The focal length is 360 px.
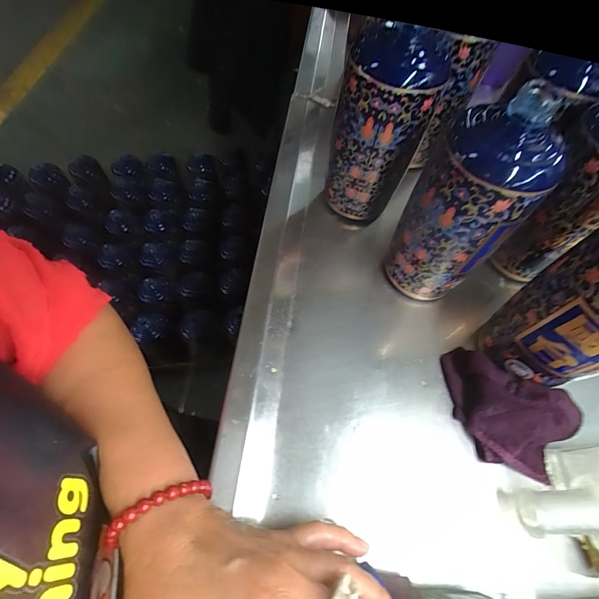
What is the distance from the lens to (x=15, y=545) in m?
0.158

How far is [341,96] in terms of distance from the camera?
31.0 centimetres

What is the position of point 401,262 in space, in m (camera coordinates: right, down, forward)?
(0.095, -0.034, 0.329)

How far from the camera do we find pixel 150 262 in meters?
0.877

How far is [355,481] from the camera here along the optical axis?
0.285 meters

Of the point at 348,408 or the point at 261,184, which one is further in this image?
the point at 261,184

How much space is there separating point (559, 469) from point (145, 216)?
96.2 cm

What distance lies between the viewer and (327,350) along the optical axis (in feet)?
1.074

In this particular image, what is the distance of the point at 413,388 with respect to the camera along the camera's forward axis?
1.040 ft

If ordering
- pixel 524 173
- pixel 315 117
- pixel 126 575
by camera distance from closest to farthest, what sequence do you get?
pixel 126 575, pixel 524 173, pixel 315 117

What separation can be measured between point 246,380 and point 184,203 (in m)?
0.808

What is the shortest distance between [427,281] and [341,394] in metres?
0.128

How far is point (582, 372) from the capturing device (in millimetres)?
256

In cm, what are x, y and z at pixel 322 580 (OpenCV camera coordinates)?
(1.2, 15.3, 19.3)

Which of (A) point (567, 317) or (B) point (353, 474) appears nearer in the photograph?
(A) point (567, 317)

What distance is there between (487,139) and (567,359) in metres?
0.165

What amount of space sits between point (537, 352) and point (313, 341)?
178 millimetres

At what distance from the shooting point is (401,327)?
349 millimetres

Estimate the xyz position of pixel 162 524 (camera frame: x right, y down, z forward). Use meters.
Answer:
(-0.074, 0.122, 0.192)

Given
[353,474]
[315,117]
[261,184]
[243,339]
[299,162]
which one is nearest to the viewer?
[353,474]

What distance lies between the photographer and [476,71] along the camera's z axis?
35.8cm

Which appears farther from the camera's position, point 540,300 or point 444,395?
point 444,395

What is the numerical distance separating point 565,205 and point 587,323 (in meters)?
0.123
